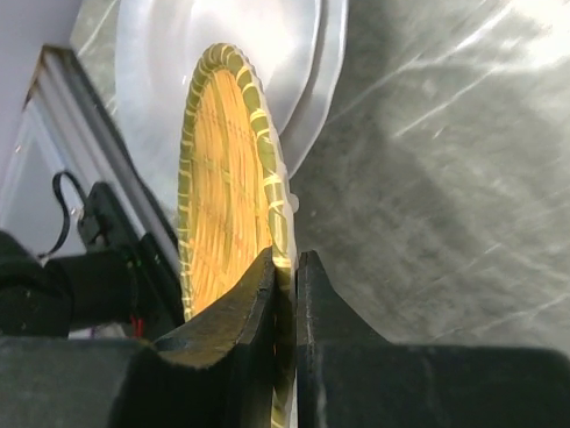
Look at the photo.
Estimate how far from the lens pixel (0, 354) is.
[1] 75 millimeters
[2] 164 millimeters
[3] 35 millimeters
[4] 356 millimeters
3
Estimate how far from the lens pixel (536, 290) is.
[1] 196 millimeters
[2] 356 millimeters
1
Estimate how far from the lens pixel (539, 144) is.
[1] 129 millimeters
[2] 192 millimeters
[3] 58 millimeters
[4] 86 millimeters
2
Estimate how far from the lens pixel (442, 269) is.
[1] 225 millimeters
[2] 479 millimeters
1
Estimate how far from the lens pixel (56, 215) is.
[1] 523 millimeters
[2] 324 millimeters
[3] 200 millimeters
1
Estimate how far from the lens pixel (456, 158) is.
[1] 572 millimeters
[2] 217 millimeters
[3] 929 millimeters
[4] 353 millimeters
2
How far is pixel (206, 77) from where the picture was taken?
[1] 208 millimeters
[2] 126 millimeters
1
